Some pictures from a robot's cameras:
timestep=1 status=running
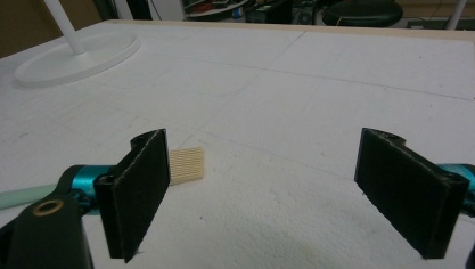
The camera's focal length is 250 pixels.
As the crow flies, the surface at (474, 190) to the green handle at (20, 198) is 10.2 in.
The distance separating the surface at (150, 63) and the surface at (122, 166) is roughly 13.4 in.
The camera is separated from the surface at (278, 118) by 8.7 in.
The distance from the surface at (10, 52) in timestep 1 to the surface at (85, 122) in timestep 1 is 69.9 in.
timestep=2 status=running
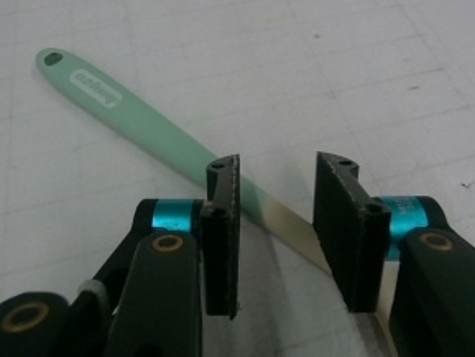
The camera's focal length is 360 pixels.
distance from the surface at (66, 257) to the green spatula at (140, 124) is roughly 1.9 in
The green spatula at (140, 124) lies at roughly 4.8 in from the camera.
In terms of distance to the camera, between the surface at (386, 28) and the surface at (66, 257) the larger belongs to the surface at (386, 28).
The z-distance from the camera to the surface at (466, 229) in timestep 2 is 4.4 in.
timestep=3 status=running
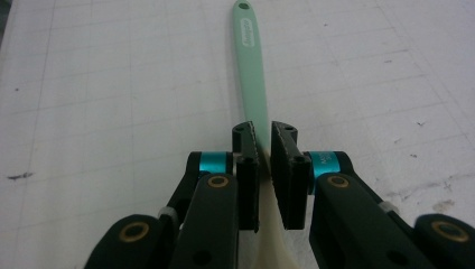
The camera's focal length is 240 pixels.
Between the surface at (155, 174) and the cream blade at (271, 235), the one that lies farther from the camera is the surface at (155, 174).
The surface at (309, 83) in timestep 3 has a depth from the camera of 5.4 in.
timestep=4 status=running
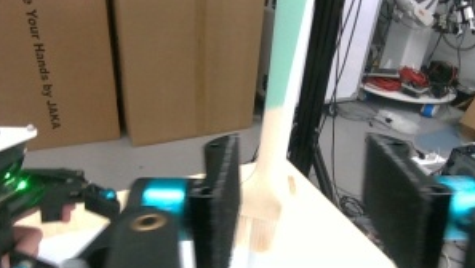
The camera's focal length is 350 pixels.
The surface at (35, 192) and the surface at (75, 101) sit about 61.9 in from each other.
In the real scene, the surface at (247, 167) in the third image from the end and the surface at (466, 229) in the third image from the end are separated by 2.8 in, point to point.
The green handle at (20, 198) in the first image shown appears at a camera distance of 7.3 in.
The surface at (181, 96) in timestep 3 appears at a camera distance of 5.2 in.
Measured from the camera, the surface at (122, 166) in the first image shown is 2.8 in away.
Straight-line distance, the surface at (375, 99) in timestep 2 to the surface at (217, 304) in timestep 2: 4.0 in.
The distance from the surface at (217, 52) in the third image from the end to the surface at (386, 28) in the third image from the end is 2.9 in.
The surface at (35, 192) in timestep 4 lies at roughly 13.0 in from the camera.
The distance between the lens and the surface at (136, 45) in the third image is 5.8 in.
